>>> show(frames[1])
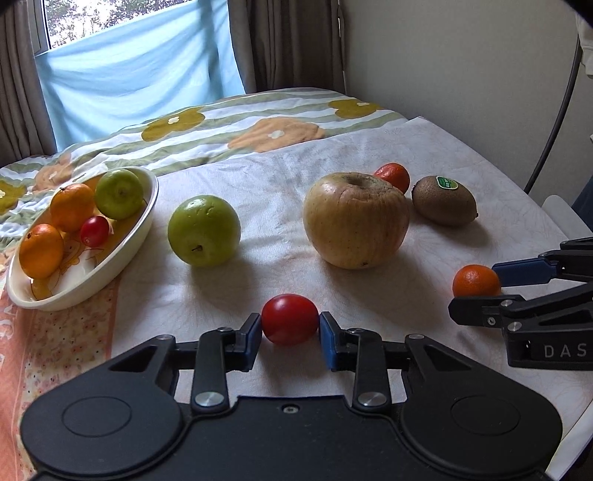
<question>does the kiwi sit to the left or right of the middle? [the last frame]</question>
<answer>right</answer>
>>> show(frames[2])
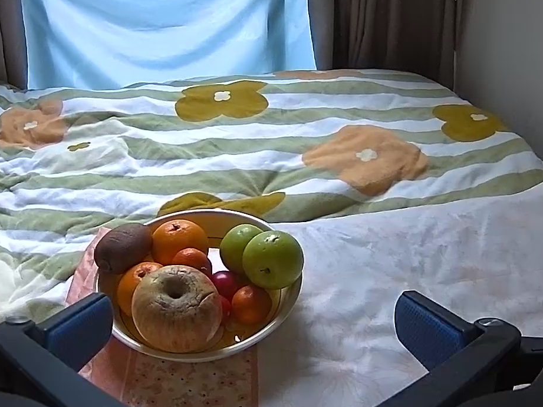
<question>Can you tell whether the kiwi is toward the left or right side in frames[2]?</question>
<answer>left</answer>
